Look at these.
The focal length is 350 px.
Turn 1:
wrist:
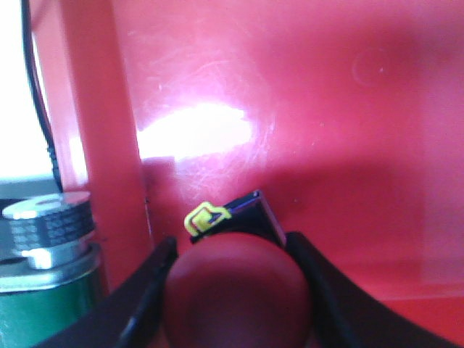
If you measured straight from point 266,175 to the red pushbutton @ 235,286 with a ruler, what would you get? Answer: It's about 0.085 m.
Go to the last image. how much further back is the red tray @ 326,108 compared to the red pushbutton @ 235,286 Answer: 0.074 m.
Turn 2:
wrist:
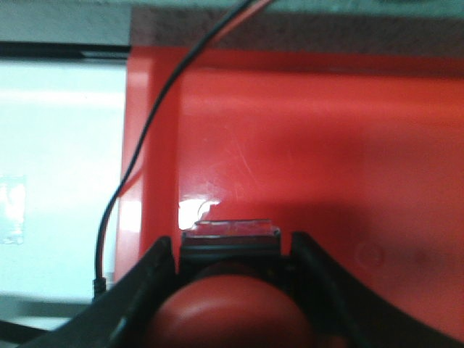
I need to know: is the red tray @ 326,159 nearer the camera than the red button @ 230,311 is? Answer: No.
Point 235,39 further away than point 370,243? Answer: No.
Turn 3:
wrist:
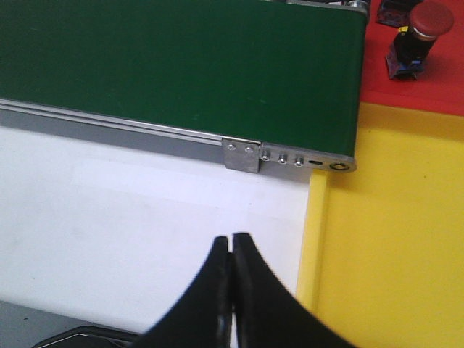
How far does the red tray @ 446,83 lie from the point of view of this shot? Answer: Around 0.375 m.
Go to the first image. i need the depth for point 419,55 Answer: About 0.149 m from the camera.
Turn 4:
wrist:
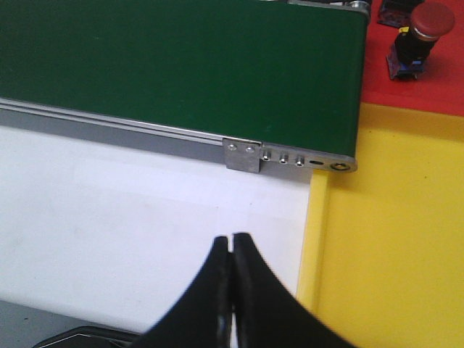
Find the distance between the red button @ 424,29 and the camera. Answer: Roughly 0.313 m from the viewpoint.
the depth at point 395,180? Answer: The camera is 0.343 m from point 395,180.
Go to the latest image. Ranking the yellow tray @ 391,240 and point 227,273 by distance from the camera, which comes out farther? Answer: The more distant is the yellow tray @ 391,240.
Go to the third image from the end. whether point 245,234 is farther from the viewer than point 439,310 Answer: No.
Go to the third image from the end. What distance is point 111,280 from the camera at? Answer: 0.199 m, roughly.
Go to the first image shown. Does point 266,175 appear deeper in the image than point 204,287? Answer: Yes.
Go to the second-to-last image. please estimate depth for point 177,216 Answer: 0.350 m from the camera.
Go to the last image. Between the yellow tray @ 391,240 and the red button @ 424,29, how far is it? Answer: They're about 0.188 m apart.
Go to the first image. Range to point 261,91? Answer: Somewhere near 0.158 m.
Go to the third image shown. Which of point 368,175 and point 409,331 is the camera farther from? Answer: My answer is point 368,175.
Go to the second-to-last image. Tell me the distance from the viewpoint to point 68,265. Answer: Estimated at 0.338 m.
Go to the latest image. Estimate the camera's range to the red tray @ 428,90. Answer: Somewhere near 0.374 m.
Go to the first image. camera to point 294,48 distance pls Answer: Maybe 0.154 m.
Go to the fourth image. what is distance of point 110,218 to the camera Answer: It's about 0.353 m away.
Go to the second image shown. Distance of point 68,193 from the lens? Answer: Estimated at 0.202 m.
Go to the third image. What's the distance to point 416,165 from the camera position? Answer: Close to 0.346 m.
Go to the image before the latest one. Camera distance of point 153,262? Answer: Its depth is about 0.336 m.
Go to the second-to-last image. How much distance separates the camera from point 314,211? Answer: The camera is 0.321 m from point 314,211.
